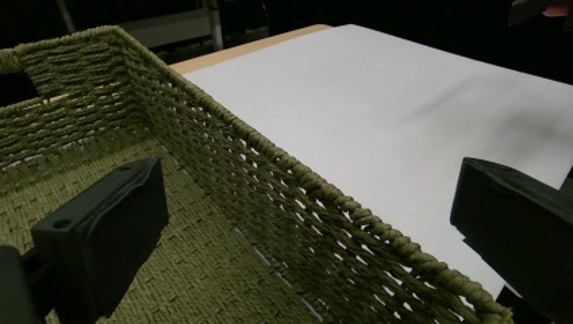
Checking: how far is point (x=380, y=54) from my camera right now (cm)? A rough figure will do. Its depth is about 58 cm.
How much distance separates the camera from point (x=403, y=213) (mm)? Estimated at 275 mm.
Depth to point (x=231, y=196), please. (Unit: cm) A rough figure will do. That's 24 cm.
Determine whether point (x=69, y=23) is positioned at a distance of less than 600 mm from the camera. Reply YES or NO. NO
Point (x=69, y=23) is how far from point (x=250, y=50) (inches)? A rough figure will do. Roughly 52 in in a straight line.
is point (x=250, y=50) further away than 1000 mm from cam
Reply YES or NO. NO
